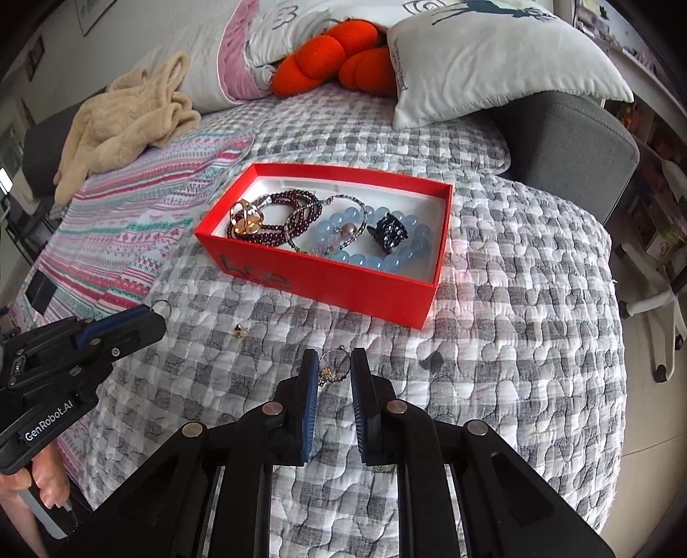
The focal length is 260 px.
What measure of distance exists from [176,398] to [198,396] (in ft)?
0.073

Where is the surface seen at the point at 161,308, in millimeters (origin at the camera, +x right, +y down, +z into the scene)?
(-174, 18, 221)

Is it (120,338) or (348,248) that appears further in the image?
(348,248)

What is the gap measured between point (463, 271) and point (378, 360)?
0.104 m

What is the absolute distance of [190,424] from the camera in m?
0.065

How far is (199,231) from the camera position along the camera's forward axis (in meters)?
0.186

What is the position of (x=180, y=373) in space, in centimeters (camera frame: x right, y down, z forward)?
(-12.5, 6.8, 17.9)

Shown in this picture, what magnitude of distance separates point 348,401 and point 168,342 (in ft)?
0.536

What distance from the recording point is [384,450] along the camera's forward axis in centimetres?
6.1

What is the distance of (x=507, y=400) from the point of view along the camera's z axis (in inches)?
5.50

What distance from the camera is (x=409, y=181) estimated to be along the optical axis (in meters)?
0.182

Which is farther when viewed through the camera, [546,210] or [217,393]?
[546,210]

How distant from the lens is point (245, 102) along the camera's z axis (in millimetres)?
652

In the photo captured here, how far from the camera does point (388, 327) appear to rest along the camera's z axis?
182mm

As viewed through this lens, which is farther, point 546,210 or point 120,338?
point 546,210

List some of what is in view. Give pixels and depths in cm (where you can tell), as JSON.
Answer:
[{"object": "pinkish pearl-like bead", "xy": [345, 230], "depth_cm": 17.7}, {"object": "beige fleece", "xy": [125, 120]}]

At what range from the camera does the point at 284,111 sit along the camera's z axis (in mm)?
478

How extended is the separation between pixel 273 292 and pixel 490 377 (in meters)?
0.177
